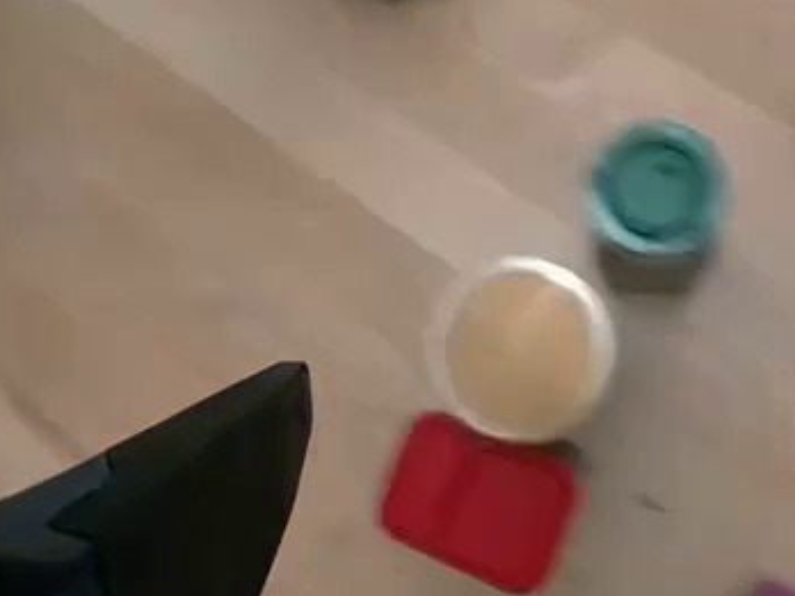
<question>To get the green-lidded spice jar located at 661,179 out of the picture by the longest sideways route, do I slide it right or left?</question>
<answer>Left.</answer>
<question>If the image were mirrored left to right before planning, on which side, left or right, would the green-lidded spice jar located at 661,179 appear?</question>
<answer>Left.</answer>
